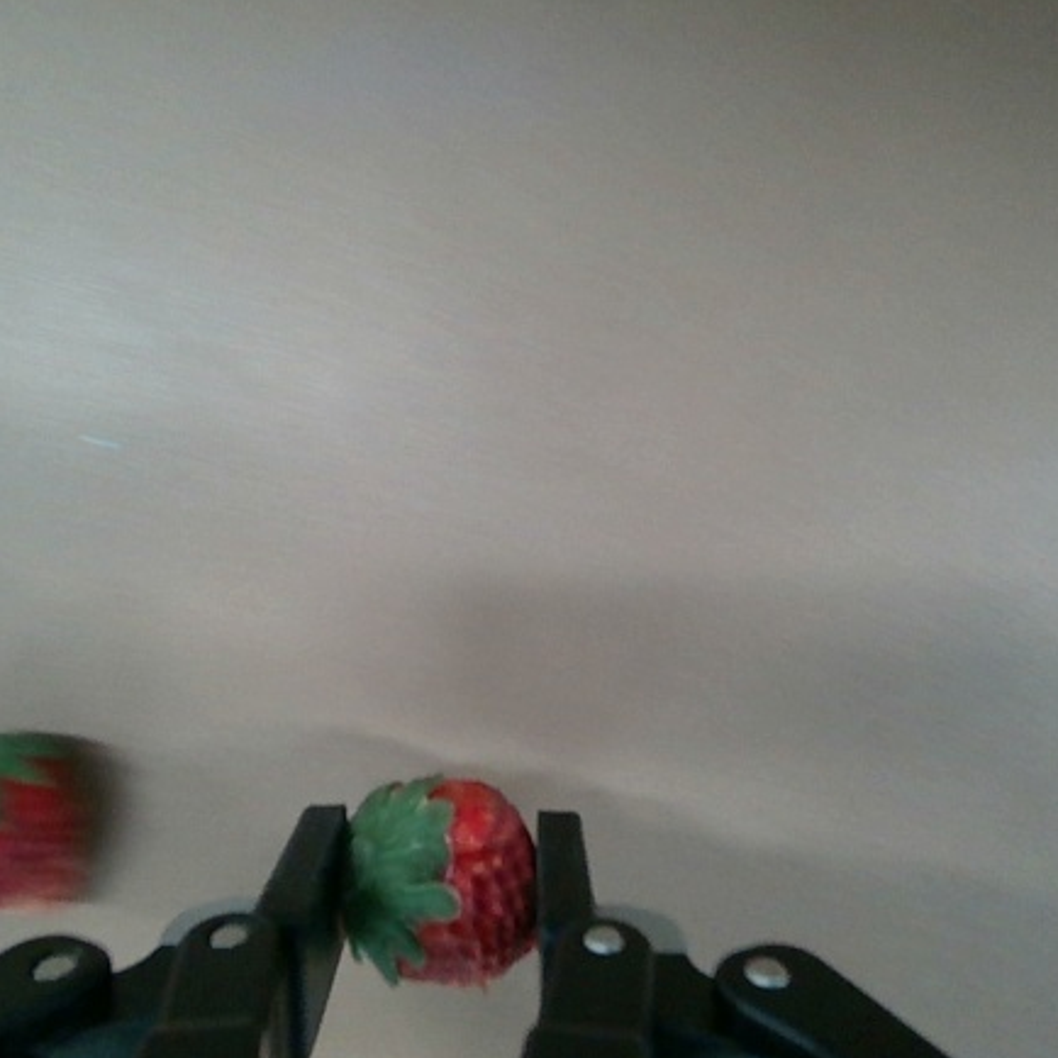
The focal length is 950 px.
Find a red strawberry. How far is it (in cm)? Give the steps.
Position in the image: (440, 903)
Edge pixels: (440, 778), (440, 981)
Size in the image = 981 - 778 = 203 px
True size ≈ 2.9 cm
Depth = focal length · true size / size in the image = 950 · 2.9 / 203 = 13.6 cm
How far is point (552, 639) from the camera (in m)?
0.182
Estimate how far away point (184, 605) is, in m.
0.185
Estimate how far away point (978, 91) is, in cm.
17.6
